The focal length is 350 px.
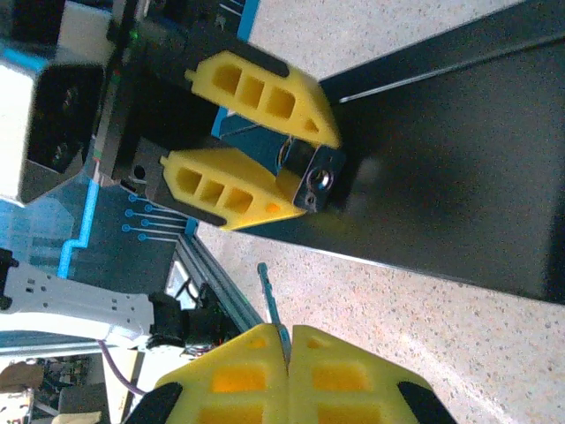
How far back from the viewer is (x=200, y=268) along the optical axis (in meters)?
0.72

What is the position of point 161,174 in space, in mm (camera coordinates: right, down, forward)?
(-53, -18, 148)

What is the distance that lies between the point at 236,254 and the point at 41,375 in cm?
587.1

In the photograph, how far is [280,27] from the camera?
0.58 metres

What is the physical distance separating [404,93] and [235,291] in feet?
1.67

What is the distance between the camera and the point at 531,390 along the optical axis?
0.23m

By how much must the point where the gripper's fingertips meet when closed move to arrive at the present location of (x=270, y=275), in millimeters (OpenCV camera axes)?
(-21, 52, 411)

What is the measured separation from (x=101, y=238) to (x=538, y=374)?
79.2 centimetres

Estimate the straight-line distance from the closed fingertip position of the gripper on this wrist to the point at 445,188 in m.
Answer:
0.07

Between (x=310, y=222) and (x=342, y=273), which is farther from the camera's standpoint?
(x=342, y=273)

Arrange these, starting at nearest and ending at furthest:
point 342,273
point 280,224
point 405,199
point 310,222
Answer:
point 405,199
point 310,222
point 280,224
point 342,273

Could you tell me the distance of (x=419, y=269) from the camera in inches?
4.66

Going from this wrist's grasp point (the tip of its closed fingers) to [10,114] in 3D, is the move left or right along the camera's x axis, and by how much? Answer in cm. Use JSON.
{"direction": "left", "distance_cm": 7.1}

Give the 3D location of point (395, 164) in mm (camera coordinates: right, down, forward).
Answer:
(42, -19, 129)

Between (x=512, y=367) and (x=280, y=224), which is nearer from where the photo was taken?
(x=280, y=224)

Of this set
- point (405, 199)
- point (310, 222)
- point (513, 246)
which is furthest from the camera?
point (310, 222)

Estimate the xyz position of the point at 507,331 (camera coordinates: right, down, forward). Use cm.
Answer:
(16.2, 8.4, 24.8)

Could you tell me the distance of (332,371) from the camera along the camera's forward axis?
0.234ft

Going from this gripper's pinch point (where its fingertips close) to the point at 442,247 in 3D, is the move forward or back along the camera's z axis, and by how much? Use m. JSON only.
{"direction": "forward", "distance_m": 0.018}

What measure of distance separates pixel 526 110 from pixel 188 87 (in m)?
0.11

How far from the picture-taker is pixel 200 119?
186mm

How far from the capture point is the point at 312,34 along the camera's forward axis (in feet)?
1.65

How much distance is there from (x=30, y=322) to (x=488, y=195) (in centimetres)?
46.8

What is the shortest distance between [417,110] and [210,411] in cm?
11.4

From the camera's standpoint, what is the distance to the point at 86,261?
767 millimetres

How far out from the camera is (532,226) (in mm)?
91
